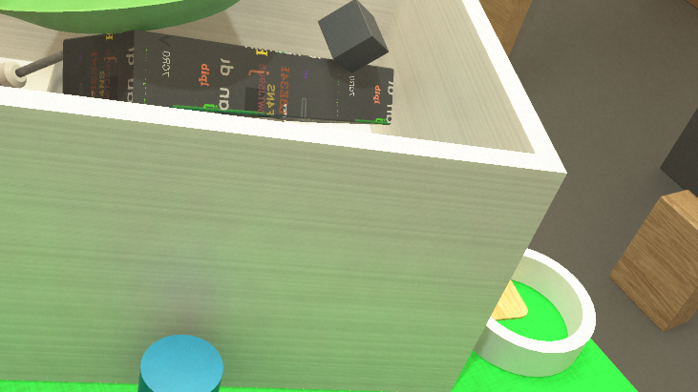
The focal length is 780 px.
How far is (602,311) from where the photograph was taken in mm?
1764

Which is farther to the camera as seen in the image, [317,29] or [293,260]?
[317,29]

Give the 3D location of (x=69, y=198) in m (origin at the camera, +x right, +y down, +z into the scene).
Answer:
(-0.116, 0.001, 0.325)

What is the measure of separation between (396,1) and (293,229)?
0.307m

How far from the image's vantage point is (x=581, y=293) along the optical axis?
51.5 centimetres

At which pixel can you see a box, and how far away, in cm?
(224, 79), 42.8 cm

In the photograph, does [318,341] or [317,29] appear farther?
[317,29]

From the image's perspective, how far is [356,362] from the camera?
0.425m

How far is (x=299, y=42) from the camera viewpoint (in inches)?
24.29

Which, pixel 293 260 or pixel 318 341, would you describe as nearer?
pixel 293 260

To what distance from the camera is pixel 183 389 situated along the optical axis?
0.353 m

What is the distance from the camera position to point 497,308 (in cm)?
52.0

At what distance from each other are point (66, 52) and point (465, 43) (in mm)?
229

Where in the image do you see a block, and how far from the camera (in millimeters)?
[352, 36], 464 millimeters

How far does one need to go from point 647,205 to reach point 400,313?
6.312 ft

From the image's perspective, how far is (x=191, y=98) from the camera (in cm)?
41.5

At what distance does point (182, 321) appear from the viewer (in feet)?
1.262

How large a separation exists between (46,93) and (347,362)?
8.32 inches

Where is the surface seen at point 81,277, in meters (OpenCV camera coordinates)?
(-0.121, 0.037, 0.356)
